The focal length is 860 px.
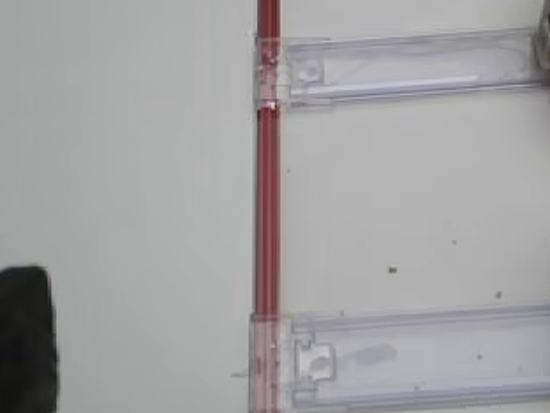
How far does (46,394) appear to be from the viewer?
0.108m

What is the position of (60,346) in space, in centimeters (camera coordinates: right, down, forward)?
(-2.5, 1.7, 10.9)

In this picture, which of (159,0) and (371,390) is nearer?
(371,390)

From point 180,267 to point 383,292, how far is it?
0.277 ft

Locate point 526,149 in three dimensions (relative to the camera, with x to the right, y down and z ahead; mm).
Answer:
(110, -25, 370)

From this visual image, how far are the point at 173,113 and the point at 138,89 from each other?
24mm

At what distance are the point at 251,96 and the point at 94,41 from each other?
8.8cm

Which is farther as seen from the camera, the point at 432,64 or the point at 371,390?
the point at 432,64

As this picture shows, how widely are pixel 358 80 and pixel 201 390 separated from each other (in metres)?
0.155

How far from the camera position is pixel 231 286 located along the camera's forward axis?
35.8 cm

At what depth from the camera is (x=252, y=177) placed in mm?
381

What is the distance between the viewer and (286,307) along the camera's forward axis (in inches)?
13.81

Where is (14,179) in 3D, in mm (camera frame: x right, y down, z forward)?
(-115, -13, 396)

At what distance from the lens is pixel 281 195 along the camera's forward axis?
0.375 m

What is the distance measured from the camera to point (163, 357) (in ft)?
1.142

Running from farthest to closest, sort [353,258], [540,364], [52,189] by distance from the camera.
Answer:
[52,189], [353,258], [540,364]

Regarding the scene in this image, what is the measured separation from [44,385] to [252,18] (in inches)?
13.24

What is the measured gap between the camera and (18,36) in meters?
0.436

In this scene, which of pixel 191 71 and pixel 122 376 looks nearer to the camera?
pixel 122 376

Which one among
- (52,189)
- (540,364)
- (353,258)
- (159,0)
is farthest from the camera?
(159,0)

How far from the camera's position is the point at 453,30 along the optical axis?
40.4 centimetres

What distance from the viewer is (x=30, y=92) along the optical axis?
1.372ft

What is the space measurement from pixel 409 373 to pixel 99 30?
8.93 inches
